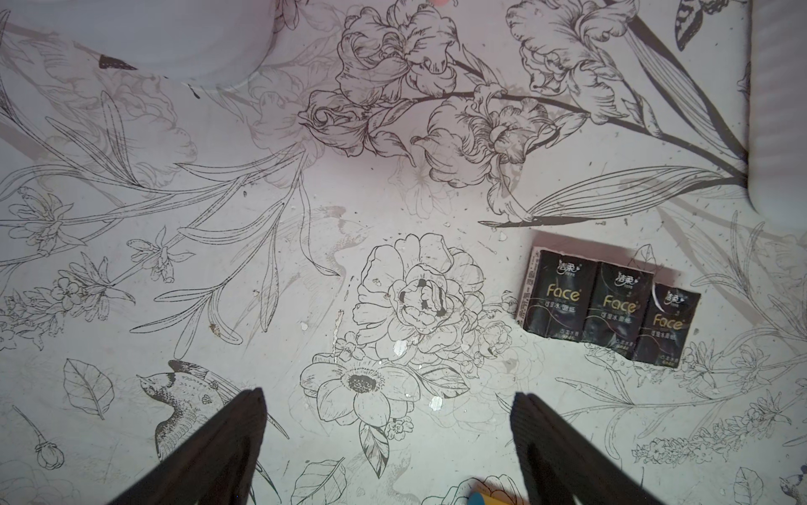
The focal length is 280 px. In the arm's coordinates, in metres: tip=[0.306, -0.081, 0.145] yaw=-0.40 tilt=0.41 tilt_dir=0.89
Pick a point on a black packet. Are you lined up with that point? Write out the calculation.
Black packet: at (673, 304)
Where the gripper would land: (373, 302)
Gap right in the image ≈ 0.238 m
Gap up in the image ≈ -0.003 m
Image right, in the arm's axes = (cos(yaw), sin(yaw)) = (cos(-0.40), sin(-0.40)) = (0.921, -0.389)
Image up, in the arm's axes = (-sin(yaw), cos(yaw)) = (0.389, 0.921)
Move = gap right · image right + gap up · image up = 0.238 · (0.921, -0.389) + (-0.003) · (0.389, 0.921) = (0.218, -0.095) m
Target = tip + move = (0.306, -0.081) + (0.218, -0.095) = (0.524, -0.176) m
Distance to move = √(0.218² + (-0.095)²) = 0.238 m
Lined up (within 0.02 m)? 0.238 ≥ 0.02, so no
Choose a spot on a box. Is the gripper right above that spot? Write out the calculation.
Box: at (556, 293)
Where the gripper would land: (373, 302)
Gap right in the image ≈ 0.137 m
Gap up in the image ≈ 0.008 m
Image right, in the arm's axes = (cos(yaw), sin(yaw)) = (cos(-0.40), sin(-0.40)) = (0.921, -0.389)
Image up, in the arm's axes = (-sin(yaw), cos(yaw)) = (0.389, 0.921)
Move = gap right · image right + gap up · image up = 0.137 · (0.921, -0.389) + 0.008 · (0.389, 0.921) = (0.129, -0.046) m
Target = tip + move = (0.306, -0.081) + (0.129, -0.046) = (0.435, -0.127) m
Distance to move = √(0.129² + (-0.046)²) = 0.137 m
Lined up (within 0.02 m)? 0.137 ≥ 0.02, so no
